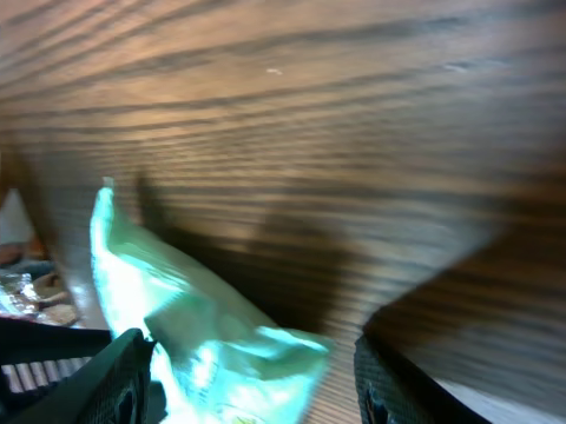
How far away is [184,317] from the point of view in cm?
9.8

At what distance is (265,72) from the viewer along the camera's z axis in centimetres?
7.7

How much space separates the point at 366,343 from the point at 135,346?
5.2 cm

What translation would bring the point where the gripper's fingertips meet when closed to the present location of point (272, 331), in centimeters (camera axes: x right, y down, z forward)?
(0.3, -0.4, 0.1)

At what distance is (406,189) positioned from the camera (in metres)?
0.073

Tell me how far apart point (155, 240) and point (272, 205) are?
39mm

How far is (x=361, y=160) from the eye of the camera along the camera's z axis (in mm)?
75

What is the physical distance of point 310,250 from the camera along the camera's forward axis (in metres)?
0.093

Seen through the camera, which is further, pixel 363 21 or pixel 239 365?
pixel 239 365

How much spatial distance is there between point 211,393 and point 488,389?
66 mm

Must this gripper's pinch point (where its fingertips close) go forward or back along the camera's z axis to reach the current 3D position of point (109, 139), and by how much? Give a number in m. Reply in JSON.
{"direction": "forward", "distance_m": 0.022}

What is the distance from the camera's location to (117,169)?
0.398 feet

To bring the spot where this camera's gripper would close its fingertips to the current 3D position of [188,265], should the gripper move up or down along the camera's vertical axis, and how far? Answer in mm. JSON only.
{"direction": "up", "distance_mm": 20}

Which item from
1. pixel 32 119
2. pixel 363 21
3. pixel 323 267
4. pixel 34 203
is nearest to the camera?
pixel 363 21

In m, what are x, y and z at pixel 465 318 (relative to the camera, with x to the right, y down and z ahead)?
(0.036, 0.021, 0.079)

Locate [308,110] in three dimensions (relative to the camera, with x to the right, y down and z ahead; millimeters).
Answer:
(5, -20, 76)

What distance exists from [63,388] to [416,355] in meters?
0.074

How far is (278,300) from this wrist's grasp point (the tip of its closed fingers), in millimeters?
17

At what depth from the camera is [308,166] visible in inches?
3.23

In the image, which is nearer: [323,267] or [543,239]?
[543,239]

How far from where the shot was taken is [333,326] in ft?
0.331

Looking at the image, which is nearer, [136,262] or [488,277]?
[488,277]

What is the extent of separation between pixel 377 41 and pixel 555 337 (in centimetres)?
6.1

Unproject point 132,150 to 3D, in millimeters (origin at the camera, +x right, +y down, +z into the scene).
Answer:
(-45, -19, 112)

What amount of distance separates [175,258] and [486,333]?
0.076 m

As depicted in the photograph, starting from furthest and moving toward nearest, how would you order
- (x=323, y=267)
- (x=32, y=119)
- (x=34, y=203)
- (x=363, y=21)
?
(x=34, y=203)
(x=32, y=119)
(x=323, y=267)
(x=363, y=21)

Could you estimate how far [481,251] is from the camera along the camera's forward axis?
7.1 centimetres
